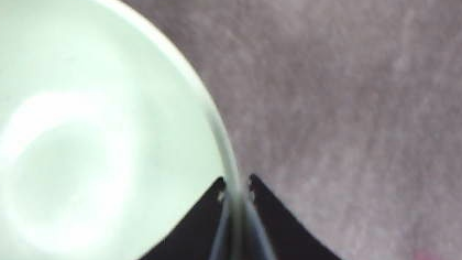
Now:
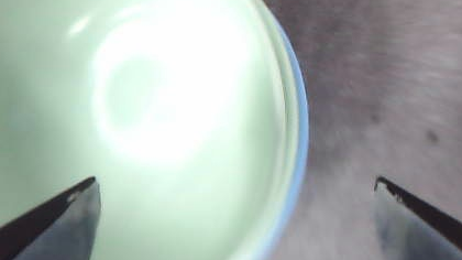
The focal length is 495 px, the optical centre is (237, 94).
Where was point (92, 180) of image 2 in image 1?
on the gripper
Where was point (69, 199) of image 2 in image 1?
on the gripper
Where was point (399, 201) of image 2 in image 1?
on the gripper
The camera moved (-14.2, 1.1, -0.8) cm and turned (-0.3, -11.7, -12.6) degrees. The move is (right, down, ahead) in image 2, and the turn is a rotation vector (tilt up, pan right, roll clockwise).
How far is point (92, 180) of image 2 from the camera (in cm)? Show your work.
In image 1: it moves with the camera, so can't triangulate
Depth ~ 12.7 cm
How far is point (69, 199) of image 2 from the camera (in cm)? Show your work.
In image 1: it moves with the camera, so can't triangulate
Depth ~ 11.2 cm
